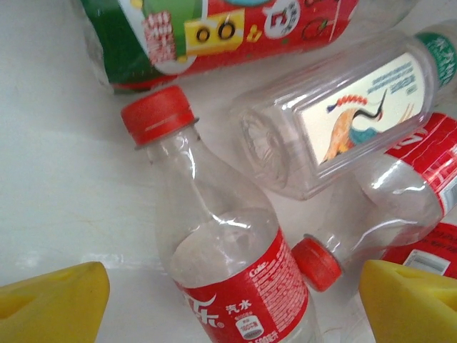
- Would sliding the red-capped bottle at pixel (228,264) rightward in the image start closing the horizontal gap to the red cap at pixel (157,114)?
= no
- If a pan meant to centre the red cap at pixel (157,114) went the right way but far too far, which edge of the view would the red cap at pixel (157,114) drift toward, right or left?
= right
